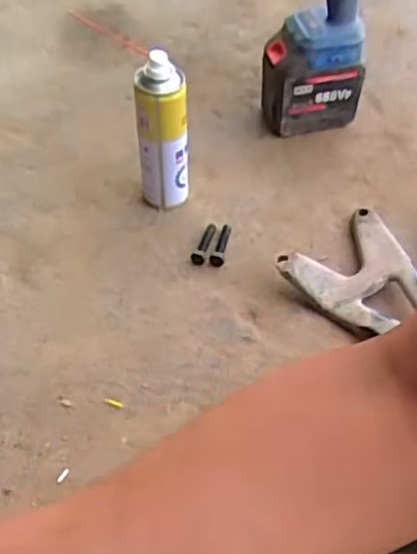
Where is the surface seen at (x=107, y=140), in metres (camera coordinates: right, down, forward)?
(-0.122, -0.161, 0.848)

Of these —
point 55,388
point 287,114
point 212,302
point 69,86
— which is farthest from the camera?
point 69,86

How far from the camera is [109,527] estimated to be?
301 millimetres

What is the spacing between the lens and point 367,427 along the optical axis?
0.278m

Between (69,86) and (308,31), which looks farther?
(69,86)

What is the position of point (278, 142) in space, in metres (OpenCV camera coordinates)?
(0.092, -0.169, 0.887)

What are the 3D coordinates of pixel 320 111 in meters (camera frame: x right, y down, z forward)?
(0.144, -0.206, 0.874)

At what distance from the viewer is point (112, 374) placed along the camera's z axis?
643 mm

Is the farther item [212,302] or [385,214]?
[385,214]

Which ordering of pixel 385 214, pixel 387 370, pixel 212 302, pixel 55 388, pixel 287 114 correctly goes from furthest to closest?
pixel 287 114
pixel 385 214
pixel 212 302
pixel 55 388
pixel 387 370

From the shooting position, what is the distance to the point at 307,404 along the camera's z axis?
29.6 cm

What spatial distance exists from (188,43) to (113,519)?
0.892m

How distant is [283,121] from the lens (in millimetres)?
872

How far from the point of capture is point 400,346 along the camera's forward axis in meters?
0.288

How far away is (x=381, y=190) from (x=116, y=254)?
1.082 feet

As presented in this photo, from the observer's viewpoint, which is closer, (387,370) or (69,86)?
(387,370)

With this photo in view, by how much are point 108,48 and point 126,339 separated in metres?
0.502

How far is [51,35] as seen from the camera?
105.8 cm

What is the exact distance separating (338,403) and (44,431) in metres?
0.387

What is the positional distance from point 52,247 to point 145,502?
19.84 inches

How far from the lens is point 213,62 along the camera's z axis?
3.322 feet

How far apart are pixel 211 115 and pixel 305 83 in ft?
0.497

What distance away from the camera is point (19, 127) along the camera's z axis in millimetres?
905
